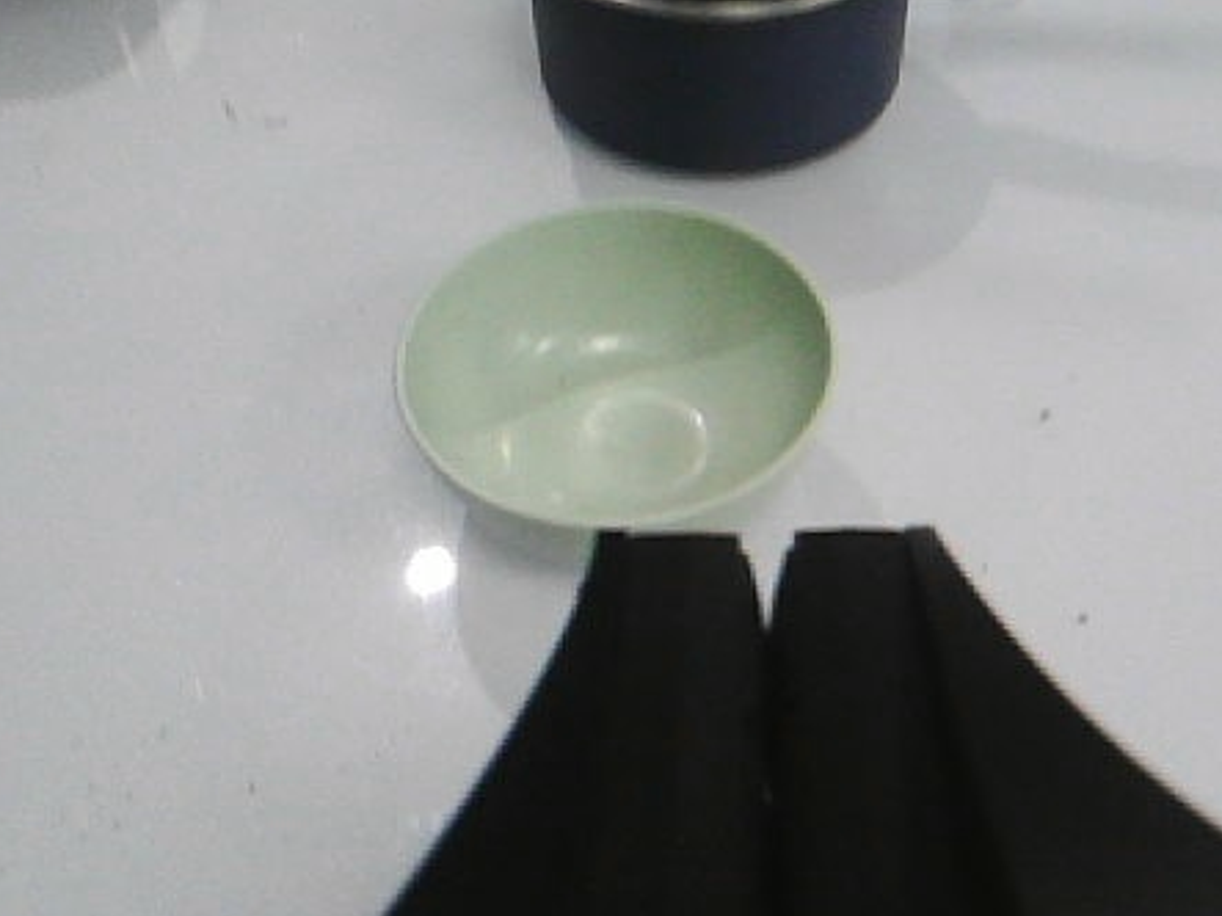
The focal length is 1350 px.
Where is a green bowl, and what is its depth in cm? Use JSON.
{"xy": [619, 368], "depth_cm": 49.1}
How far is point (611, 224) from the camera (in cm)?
47.0
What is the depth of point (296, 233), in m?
0.536
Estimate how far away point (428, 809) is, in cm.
37.3
